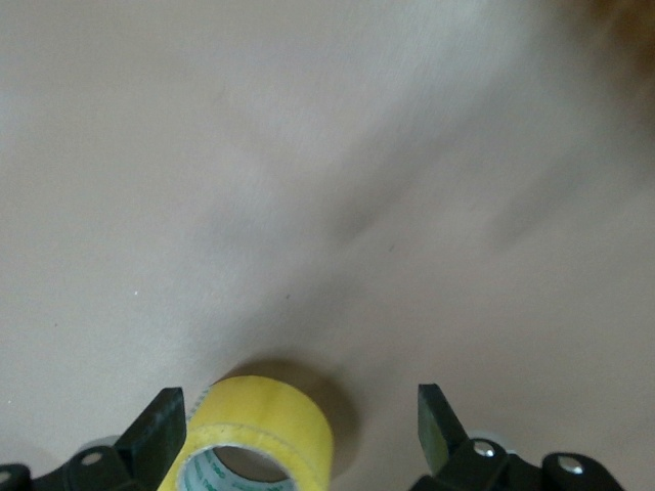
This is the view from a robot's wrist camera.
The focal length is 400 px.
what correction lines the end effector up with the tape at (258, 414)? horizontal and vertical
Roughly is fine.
Left by 3 cm / down by 4 cm
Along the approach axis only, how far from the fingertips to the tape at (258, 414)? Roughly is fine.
6 cm
